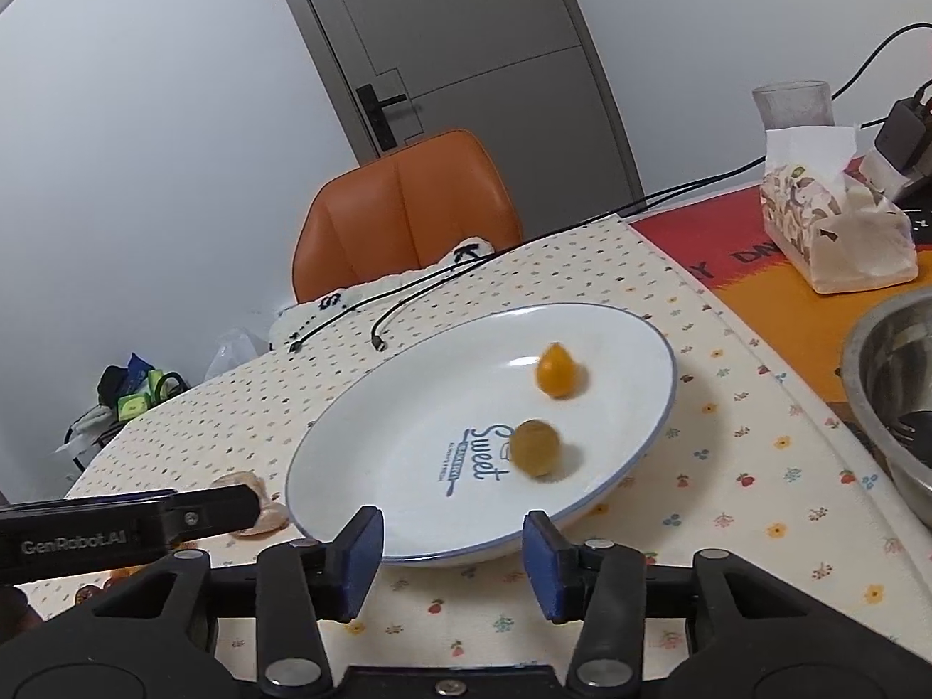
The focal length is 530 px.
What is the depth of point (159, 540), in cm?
15.6
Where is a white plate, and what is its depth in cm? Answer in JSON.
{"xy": [620, 350], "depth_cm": 27.3}
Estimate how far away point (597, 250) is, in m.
0.498
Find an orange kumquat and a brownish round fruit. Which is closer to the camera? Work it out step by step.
Orange kumquat: at (556, 370), depth: about 28.2 cm
Brownish round fruit: at (535, 447), depth: about 24.1 cm
Depths: 24.1 < 28.2
Closer: brownish round fruit
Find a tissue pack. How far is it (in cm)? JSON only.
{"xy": [834, 221], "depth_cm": 25.8}
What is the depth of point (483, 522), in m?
0.236
